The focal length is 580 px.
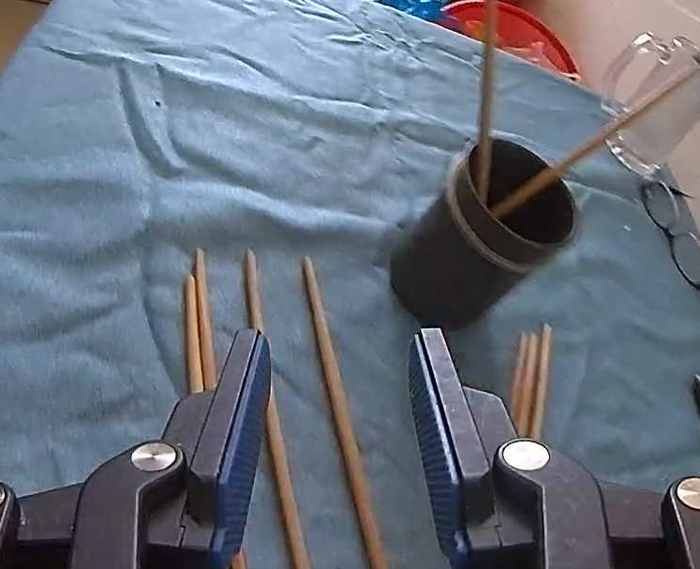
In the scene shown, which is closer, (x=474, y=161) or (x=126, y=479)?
(x=126, y=479)

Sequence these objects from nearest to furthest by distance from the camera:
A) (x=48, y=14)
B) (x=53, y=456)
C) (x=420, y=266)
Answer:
(x=53, y=456) < (x=420, y=266) < (x=48, y=14)

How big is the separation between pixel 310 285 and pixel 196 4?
30.2 centimetres

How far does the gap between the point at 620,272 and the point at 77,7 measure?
0.53 m

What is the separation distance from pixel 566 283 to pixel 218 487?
0.41 m

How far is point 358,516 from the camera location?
281 mm

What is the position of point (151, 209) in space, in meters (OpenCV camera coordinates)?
(-0.120, -0.043, 0.332)

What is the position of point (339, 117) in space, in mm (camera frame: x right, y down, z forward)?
(-8, -133, 447)

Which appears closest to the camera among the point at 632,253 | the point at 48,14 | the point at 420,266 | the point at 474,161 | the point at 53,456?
the point at 53,456

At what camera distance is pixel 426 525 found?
29.2 cm

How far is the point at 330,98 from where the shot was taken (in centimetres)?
45.8

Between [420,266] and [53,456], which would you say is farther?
[420,266]

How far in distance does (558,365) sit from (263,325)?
0.694ft

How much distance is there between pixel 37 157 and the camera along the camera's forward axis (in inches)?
12.46

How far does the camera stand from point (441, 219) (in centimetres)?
32.0

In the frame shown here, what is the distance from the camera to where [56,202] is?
308mm

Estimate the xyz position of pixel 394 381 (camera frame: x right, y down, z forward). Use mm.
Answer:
(26, 58, 336)

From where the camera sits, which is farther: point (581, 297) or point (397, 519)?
point (581, 297)

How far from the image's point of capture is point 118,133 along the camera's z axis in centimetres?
35.4

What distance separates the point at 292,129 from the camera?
41.9 cm

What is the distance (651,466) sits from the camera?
0.37 metres

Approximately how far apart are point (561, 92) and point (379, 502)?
0.54m

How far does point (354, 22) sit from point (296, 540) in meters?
0.48
